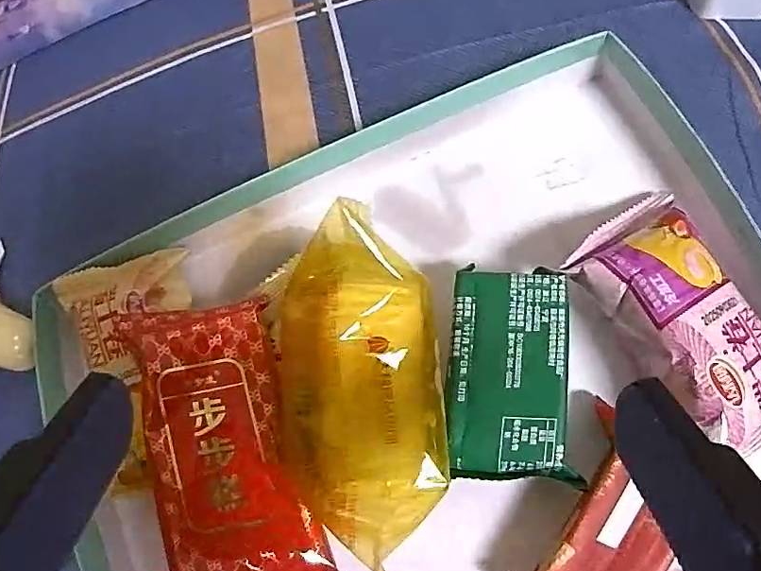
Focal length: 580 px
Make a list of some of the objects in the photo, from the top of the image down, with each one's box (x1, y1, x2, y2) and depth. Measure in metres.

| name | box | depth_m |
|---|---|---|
| yellow snack packet | [52, 249, 192, 496] | 0.223 |
| green snack packet | [447, 268, 587, 489] | 0.182 |

